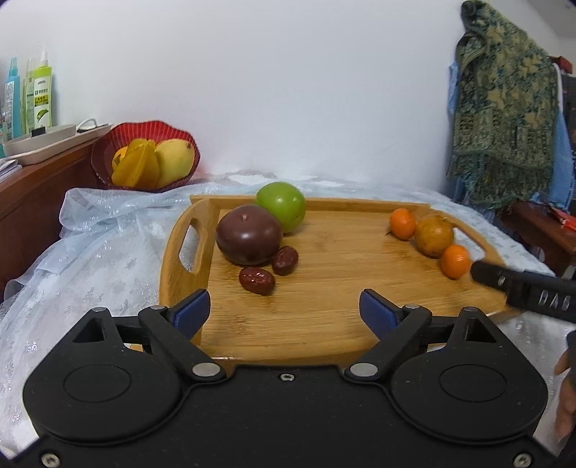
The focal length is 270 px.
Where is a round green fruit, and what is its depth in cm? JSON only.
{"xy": [280, 206], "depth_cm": 28.8}
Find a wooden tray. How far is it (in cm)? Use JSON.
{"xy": [324, 324], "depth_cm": 19.9}
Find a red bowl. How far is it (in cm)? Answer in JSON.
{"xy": [144, 129], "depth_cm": 49.5}
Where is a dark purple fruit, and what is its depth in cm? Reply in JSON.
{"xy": [248, 239], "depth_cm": 23.8}
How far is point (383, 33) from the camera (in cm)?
52.6
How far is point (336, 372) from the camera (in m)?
0.06
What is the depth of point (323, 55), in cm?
54.6
